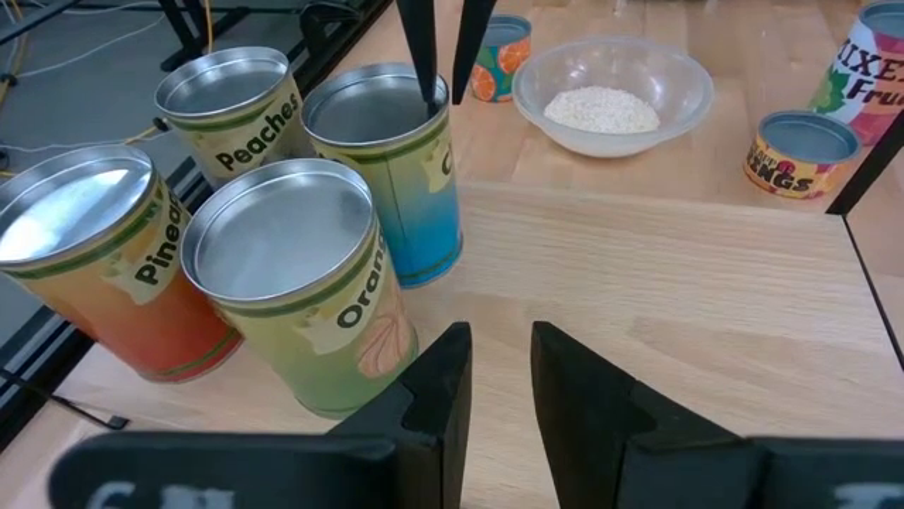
Operator: Is the arm lined up on the Orange can located at (305, 289), give or take 1 in?
A: Yes
B: No
Robot: B
Operator: How far above or below the gripper's pointing line does the blue-labelled can located at (403, 184) sit in the in-hand camera? (in inches)
Robot: up by 0.7 in
Operator: From the jaws, how far left or right is the Pineapple can located at (85, 269)?
A: left by 5.9 in
B: right by 5.9 in
Robot: A
Operator: how much to nudge the hand left or right for the blue-labelled can located at (403, 184)
A: right by 1.3 in
B: left by 1.3 in
Robot: B
Operator: Tell me the distance from the camera to the Orange can located at (305, 289).
A: 8.0 in
B: 5.5 in
Robot: B
Operator: After going 8 in forward, am I still short of the blue-labelled can located at (403, 184)?
A: No
B: Yes
Robot: A
